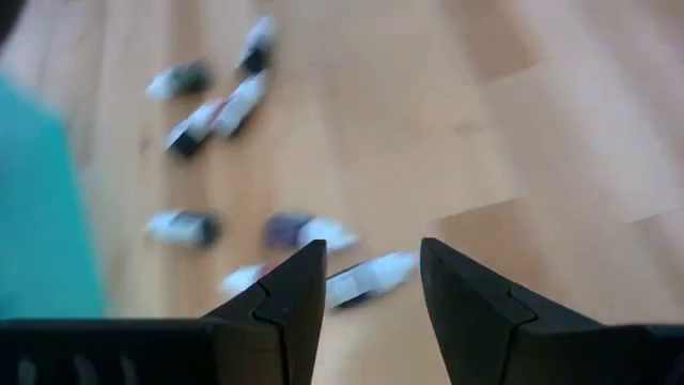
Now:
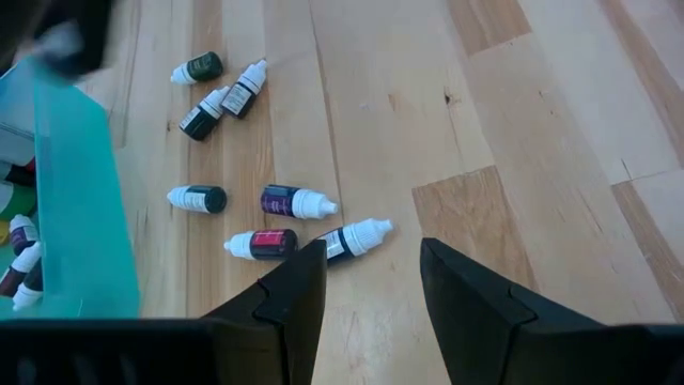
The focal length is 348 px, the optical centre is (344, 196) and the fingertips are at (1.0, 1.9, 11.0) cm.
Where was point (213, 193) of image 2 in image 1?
[205, 223]
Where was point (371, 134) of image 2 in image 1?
[384, 162]
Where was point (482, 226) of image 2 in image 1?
[511, 258]
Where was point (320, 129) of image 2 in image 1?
[326, 155]
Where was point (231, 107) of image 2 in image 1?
[225, 127]
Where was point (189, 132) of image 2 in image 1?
[174, 152]
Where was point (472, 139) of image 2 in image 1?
[493, 170]
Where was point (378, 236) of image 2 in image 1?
[402, 274]
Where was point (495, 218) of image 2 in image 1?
[523, 251]
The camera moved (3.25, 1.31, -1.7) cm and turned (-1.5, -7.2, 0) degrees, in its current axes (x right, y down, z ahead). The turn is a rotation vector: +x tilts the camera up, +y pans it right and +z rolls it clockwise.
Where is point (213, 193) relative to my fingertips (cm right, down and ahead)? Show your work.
Same point in image 1: (205, 223)
Lens distortion: small
Corrected for the turn = (205, 223) rotated by (1.5, 7.2, 0) degrees = (254, 213)
Disparity in x = 254 - 213 = 41 px
Pixels from centre = 254 - 344 = -90 px
Depth = (focal length * move right - pixels from centre * move ahead) / disparity = (348 * 3.25 - (-90) * (-1.7)) / 41 = (1131 - 153) / 41 = 978 / 41 = 23.9 cm
Right of the camera = (x - centre x) * depth / focal length = (213 - 344) * 23.9 / 348 = -9.0 cm
Down from the camera = (y - centre y) * depth / focal length = (193 - 196) * 23.9 / 348 = -0.2 cm
From the fingertips = (right, down, depth) - fingertips = (-9.0, -0.2, 23.9) - (1.0, 1.9, 11.0) = (-10.0, -2.1, 12.9) cm
Between the fingers? no
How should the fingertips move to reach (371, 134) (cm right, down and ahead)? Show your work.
Same point in image 1: (384, 162)
Lens distortion: small
Corrected for the turn = (384, 162) rotated by (1.5, 7.2, 0) degrees = (429, 152)
Disparity in x = 429 - 371 = 58 px
Pixels from centre = 429 - 344 = 85 px
Depth = (focal length * move right - pixels from centre * move ahead) / disparity = (348 * 3.25 - 85 * (-1.7)) / 58 = (1131 - (-144.5)) / 58 = 1275.5 / 58 = 22.0 cm
Right of the camera = (x - centre x) * depth / focal length = (371 - 344) * 22.0 / 348 = 1.7 cm
Down from the camera = (y - centre y) * depth / focal length = (134 - 196) * 22.0 / 348 = -3.9 cm
From the fingertips = (right, down, depth) - fingertips = (1.7, -3.9, 22.0) - (1.0, 1.9, 11.0) = (0.7, -5.8, 11.0) cm
Between the fingers? no
